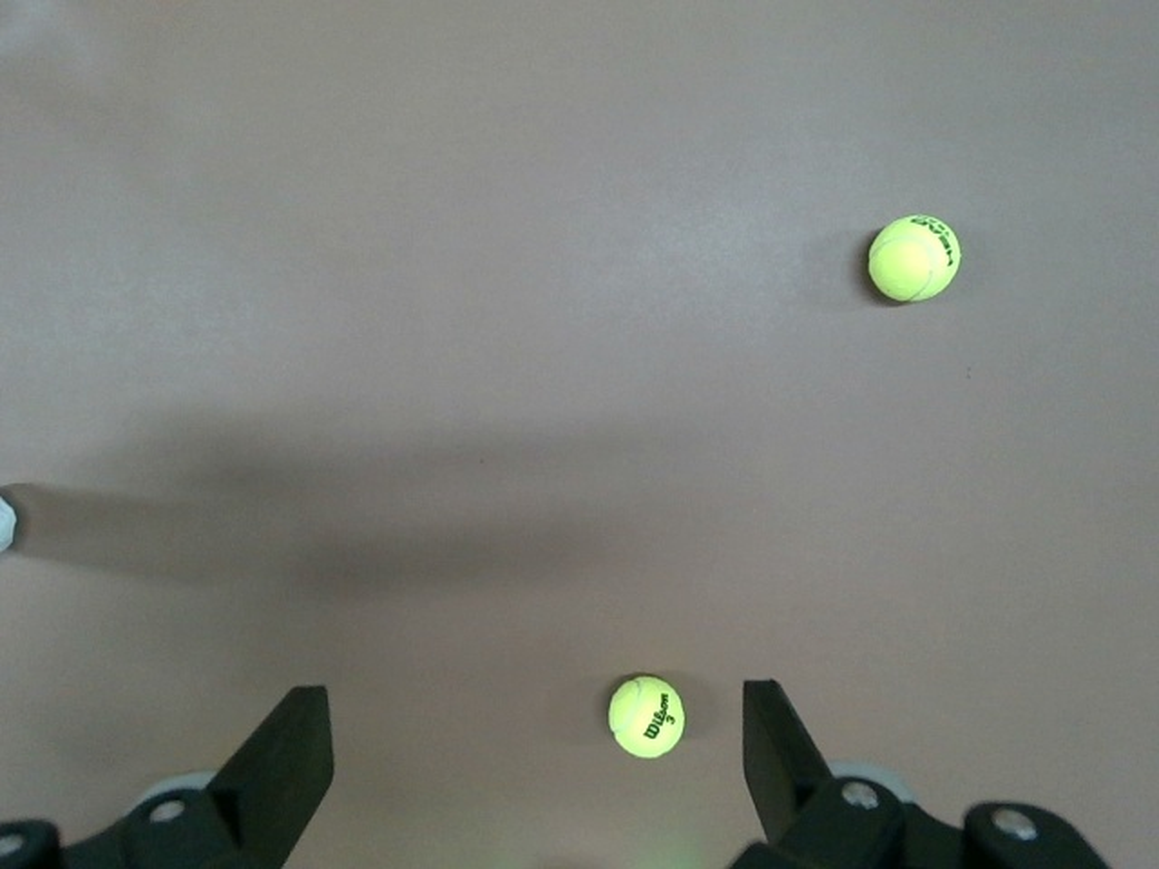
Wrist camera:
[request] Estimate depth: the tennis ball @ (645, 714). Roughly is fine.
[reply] The camera is 24 inches from the tennis ball @ (645, 714).
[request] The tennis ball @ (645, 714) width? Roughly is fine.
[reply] Looks like 3 inches.
